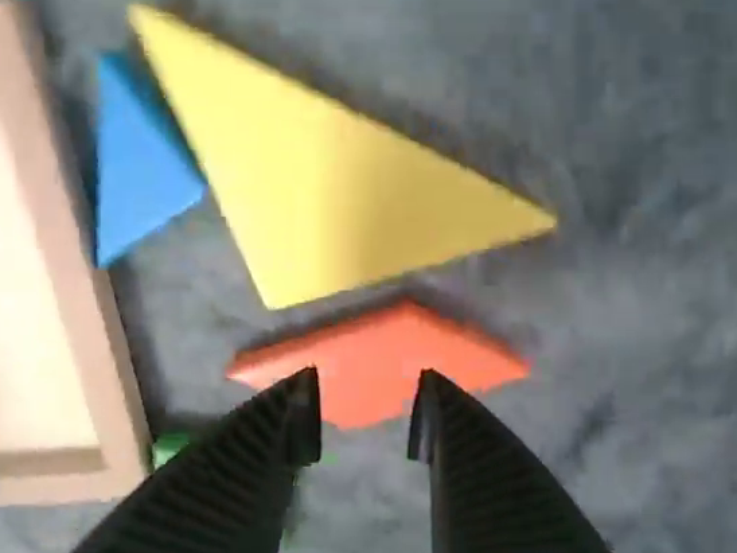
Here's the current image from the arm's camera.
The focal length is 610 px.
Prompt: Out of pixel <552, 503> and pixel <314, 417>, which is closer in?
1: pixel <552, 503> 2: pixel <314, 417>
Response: 1

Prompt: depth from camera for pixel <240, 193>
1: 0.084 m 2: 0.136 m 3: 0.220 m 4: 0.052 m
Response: 2

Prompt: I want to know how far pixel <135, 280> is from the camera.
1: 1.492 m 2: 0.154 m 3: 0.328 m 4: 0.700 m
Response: 2

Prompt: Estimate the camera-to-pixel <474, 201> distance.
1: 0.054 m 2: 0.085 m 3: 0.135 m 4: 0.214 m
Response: 3

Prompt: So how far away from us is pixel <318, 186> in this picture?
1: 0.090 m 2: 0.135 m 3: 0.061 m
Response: 2

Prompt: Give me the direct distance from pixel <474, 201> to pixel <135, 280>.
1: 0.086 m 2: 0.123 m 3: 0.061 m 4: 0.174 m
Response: 1

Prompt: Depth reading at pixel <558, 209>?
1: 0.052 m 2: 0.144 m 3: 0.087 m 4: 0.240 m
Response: 2

